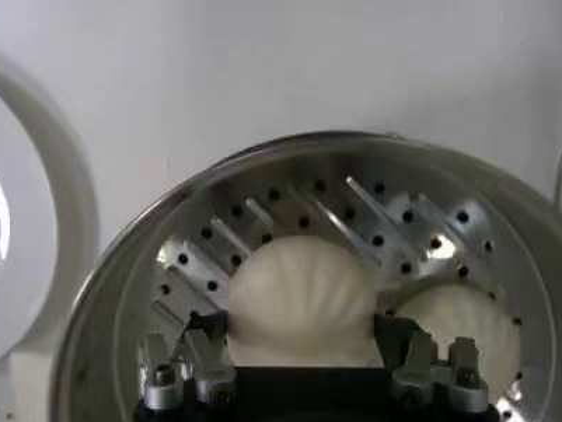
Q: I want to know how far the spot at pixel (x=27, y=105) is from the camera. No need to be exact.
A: From the look of it, the spot at pixel (x=27, y=105) is 0.42 m from the camera.
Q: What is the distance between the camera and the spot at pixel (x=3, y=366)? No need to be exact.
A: From where the picture was taken, the spot at pixel (x=3, y=366) is about 0.46 m away.
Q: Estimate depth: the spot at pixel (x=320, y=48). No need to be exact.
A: The picture puts the spot at pixel (x=320, y=48) at a depth of 0.41 m.
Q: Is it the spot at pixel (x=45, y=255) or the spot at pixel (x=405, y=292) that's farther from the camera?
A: Seen from the camera, of the spot at pixel (x=45, y=255) and the spot at pixel (x=405, y=292) the further one is the spot at pixel (x=45, y=255).
